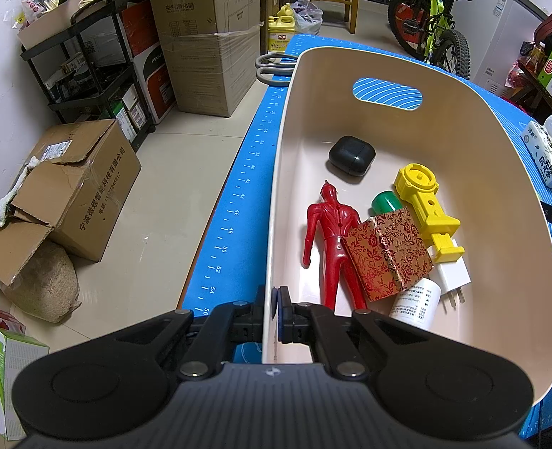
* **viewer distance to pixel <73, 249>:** 631 millimetres
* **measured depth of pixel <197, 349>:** 67 millimetres
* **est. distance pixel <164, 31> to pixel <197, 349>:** 995 millimetres
